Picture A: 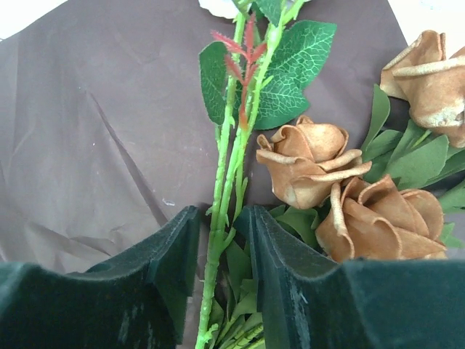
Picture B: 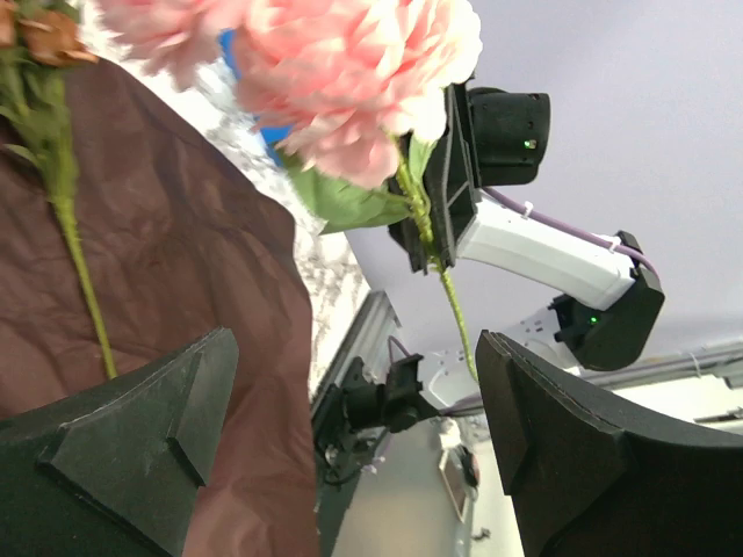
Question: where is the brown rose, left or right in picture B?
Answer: Left.

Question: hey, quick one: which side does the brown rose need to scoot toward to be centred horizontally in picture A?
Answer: Left.

